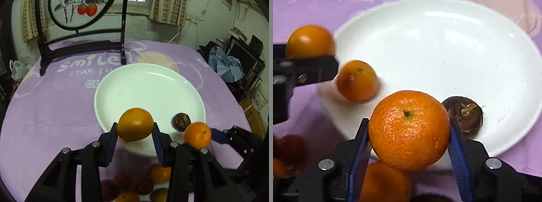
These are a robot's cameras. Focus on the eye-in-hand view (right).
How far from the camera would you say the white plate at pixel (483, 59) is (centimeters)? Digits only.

25.4

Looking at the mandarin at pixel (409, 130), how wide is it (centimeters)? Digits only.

4.1

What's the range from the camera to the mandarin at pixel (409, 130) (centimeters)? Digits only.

9.7

